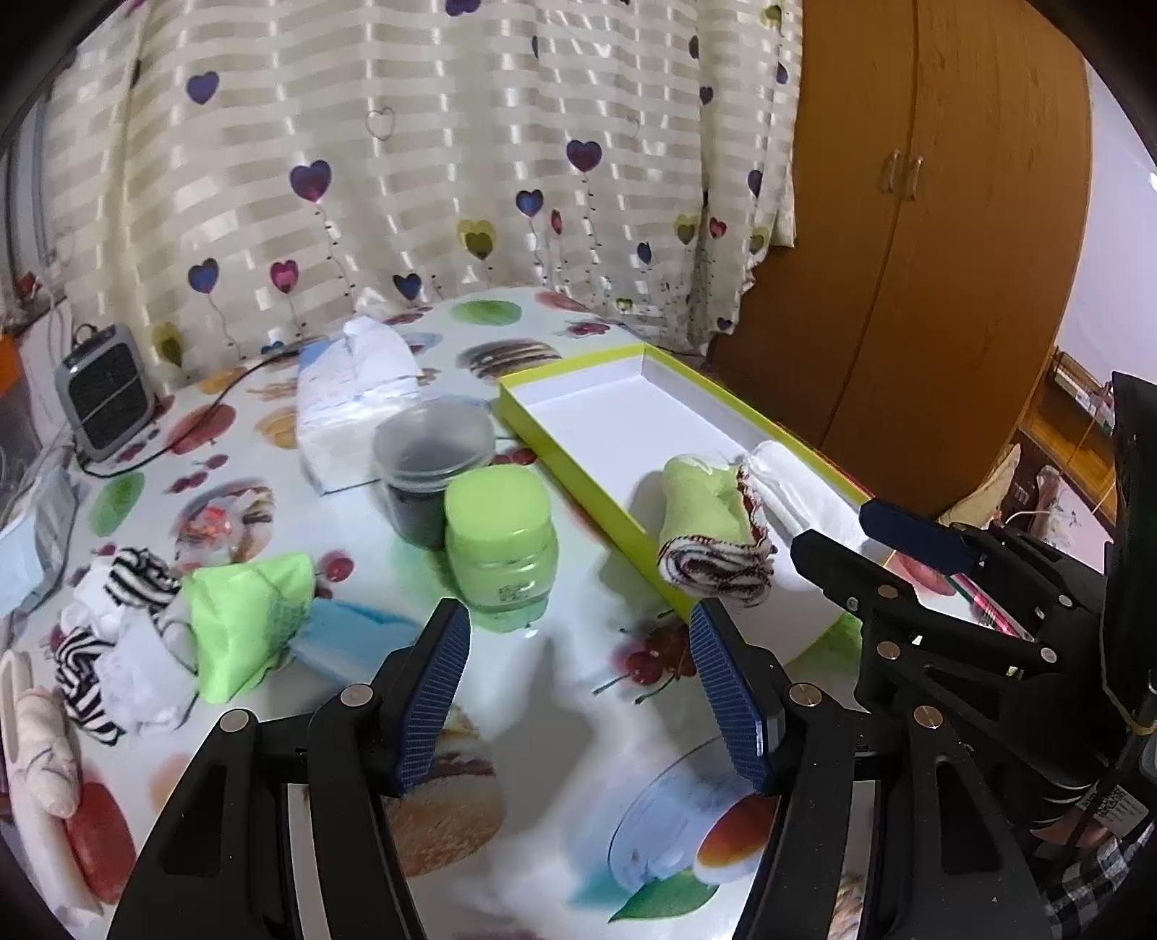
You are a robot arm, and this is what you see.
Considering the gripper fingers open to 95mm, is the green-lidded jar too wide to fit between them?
No.
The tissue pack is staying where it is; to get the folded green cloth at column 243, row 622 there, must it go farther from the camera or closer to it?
farther
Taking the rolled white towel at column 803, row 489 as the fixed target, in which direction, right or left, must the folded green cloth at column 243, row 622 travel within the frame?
right
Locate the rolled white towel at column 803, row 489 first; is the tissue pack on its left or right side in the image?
left
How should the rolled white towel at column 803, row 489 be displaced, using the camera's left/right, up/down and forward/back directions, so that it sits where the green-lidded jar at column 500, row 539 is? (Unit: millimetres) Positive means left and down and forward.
182, 22, -82
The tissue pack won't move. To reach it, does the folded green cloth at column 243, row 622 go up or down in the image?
up
